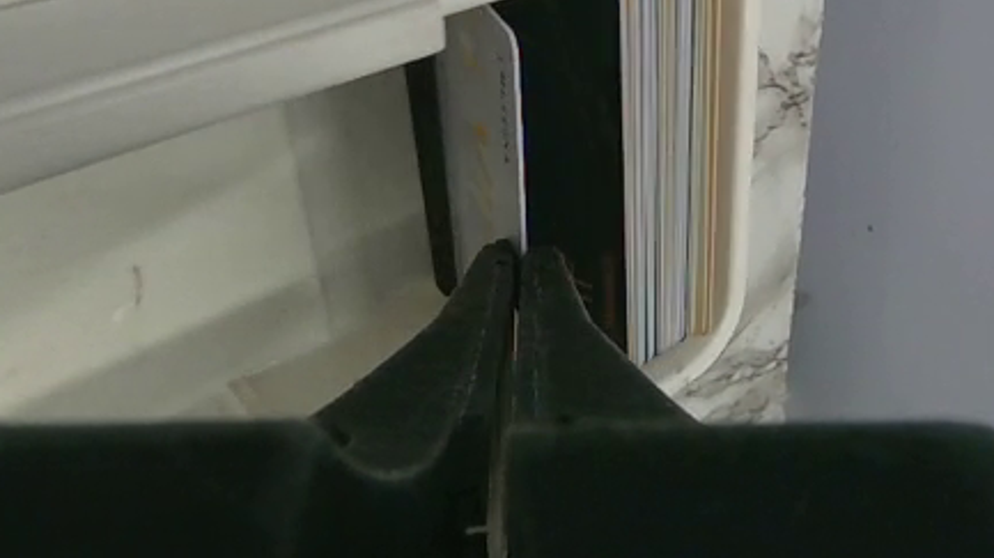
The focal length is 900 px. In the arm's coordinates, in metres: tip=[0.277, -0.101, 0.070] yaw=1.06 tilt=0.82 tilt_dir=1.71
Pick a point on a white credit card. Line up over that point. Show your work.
White credit card: pixel (480, 129)
Spot straight below the gripper: (363, 163)
Error right in the image: about 0.004 m
Error up in the image: about 0.018 m
Image right, in the arm's axes = (cos(yaw), sin(yaw)) = (cos(1.06), sin(1.06)) = (0.489, 0.872)
Image up, in the arm's axes = (-sin(yaw), cos(yaw)) = (-0.872, 0.489)
Move = error right * image right + error up * image up = 0.004 * (0.489, 0.872) + 0.018 * (-0.872, 0.489) = (-0.014, 0.012) m
New position = tip + move = (0.277, -0.101) + (-0.014, 0.012) = (0.263, -0.089) m
Distance to move = sqrt((-0.014)^2 + 0.012^2) = 0.018 m
Lined up before moving (within 0.02 m)? 0.018 < 0.02, so yes
